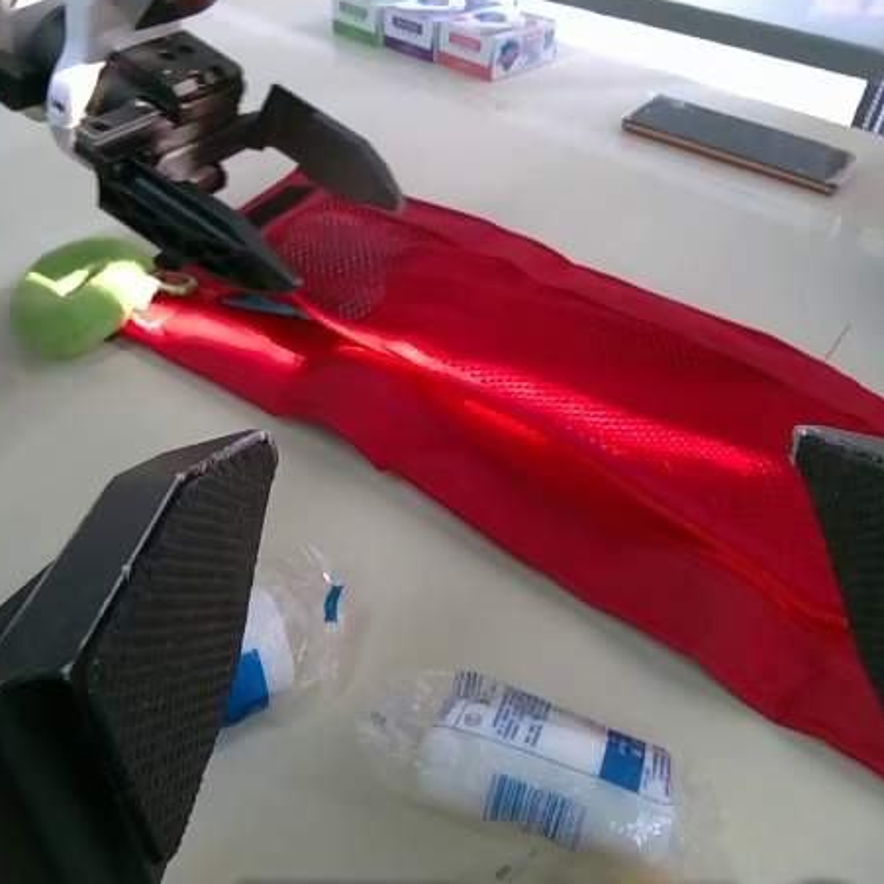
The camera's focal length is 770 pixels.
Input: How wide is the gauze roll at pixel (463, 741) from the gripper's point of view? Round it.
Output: 3 cm
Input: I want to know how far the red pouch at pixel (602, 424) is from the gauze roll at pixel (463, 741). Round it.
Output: 13 cm
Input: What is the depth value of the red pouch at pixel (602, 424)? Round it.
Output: 29 cm
